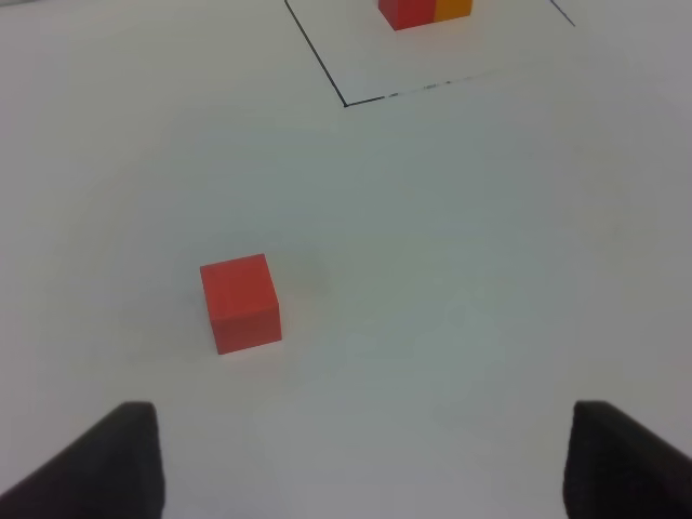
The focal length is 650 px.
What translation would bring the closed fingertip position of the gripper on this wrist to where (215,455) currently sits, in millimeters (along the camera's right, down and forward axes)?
(-79, 77, 243)

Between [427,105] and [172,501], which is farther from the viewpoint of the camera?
[427,105]

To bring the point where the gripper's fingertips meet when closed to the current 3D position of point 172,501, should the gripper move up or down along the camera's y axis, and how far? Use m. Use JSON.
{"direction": "down", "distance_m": 0.096}

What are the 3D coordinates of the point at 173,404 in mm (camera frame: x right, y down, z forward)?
(-104, 82, 383)

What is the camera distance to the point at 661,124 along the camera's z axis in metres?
0.54

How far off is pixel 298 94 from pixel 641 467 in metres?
0.49

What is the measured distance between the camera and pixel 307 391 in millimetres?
391

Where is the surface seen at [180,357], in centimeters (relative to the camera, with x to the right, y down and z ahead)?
(-10.5, 5.7, 40.2)

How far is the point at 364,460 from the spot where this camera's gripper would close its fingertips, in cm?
25.6

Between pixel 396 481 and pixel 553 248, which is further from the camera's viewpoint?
pixel 553 248

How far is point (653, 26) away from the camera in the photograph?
625 millimetres

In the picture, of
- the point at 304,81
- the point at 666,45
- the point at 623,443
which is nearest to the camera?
the point at 623,443

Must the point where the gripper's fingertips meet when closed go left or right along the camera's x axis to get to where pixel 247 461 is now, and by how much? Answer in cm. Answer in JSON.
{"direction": "left", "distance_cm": 6.1}

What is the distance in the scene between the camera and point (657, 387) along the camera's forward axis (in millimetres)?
399

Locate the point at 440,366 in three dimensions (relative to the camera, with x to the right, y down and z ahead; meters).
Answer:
(0.055, 0.063, 0.404)

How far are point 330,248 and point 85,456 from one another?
1.181 ft

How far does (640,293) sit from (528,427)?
13.2 centimetres

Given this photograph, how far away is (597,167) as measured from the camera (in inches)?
20.12

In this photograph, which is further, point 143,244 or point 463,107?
point 463,107

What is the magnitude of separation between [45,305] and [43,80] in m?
0.23

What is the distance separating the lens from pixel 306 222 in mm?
470

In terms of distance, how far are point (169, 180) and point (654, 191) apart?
14.31 inches

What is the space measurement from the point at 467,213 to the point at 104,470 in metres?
0.40

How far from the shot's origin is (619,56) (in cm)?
59.4

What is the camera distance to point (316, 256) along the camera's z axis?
451 mm

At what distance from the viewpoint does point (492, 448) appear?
14.70 inches

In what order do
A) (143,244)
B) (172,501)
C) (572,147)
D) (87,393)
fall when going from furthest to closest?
(572,147) → (143,244) → (87,393) → (172,501)
